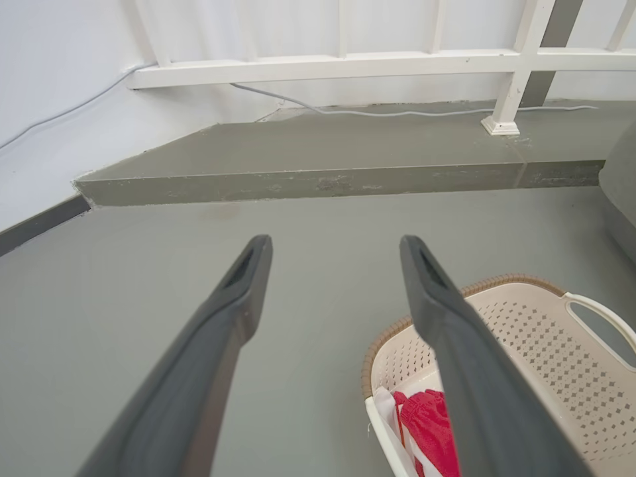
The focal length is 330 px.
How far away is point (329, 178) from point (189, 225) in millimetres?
330

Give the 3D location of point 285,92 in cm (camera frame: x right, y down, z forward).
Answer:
(-9.8, -43.8, 95.5)

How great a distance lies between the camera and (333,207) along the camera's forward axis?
0.738 m

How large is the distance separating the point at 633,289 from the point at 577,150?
13.84 inches

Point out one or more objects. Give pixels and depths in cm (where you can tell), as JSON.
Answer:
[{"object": "white railing", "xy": [365, 63], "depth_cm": 67.2}, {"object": "cable", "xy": [419, 113]}]

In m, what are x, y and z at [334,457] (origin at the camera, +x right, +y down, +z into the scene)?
(0.021, 0.278, 0.414)

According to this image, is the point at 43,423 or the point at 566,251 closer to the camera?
the point at 43,423

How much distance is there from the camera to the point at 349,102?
0.984m

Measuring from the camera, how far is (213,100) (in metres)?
0.858

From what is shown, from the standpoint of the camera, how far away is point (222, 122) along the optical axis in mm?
906

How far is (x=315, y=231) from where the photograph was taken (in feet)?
2.268

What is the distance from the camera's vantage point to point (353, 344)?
0.515m

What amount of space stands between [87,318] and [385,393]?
52.9 centimetres

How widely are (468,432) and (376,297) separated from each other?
512 mm

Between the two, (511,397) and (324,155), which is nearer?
(511,397)

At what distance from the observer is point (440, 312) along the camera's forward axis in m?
0.082

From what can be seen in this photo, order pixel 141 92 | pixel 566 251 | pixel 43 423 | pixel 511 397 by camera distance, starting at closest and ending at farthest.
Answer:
pixel 511 397
pixel 43 423
pixel 566 251
pixel 141 92

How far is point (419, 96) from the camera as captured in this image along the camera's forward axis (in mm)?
967
